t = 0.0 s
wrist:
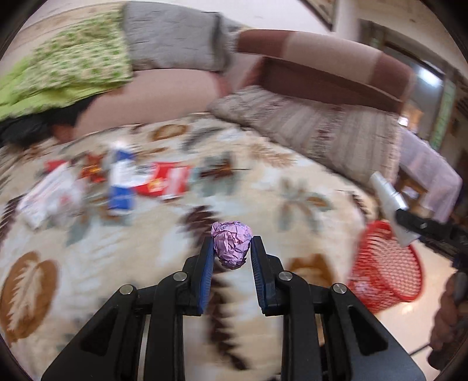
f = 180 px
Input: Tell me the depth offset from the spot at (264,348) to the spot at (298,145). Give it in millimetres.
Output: 405
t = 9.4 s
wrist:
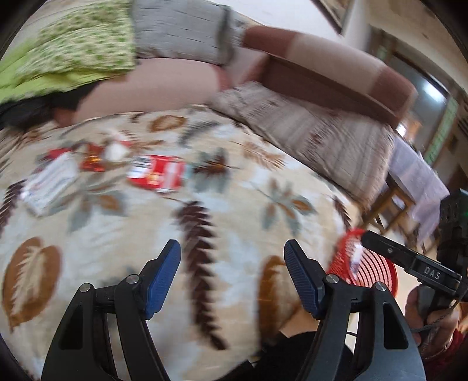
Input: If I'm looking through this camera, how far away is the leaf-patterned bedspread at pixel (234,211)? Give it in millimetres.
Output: 307
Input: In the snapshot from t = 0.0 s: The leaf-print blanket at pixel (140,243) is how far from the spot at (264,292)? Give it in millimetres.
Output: 179
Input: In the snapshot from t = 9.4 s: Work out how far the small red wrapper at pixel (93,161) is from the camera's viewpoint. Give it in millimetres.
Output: 259
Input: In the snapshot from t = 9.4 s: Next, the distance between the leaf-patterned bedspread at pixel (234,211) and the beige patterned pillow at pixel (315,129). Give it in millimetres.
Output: 483
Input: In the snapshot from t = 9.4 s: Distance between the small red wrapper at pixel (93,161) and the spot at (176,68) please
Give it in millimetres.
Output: 560
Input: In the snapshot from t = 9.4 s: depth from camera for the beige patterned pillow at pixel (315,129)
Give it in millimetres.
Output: 574
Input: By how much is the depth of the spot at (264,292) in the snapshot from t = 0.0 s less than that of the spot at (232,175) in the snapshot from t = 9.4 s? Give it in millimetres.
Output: 320
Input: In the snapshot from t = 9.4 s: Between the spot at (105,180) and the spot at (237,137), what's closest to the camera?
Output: spot at (105,180)
